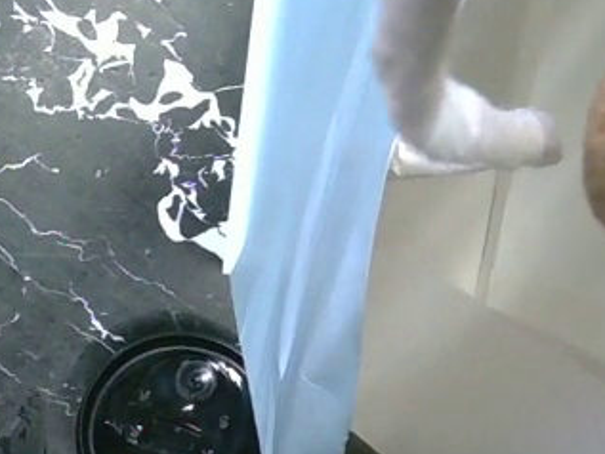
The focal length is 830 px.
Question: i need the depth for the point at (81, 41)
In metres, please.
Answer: 0.331m.

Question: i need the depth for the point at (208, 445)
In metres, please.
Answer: 0.362m.

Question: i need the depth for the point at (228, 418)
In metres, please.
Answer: 0.362m.

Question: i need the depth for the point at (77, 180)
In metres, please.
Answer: 0.339m.

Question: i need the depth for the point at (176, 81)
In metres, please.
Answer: 0.342m.

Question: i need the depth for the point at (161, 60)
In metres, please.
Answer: 0.339m.

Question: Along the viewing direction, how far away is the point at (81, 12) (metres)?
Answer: 0.330m.

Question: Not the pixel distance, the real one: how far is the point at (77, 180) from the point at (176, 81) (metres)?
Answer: 0.058m.

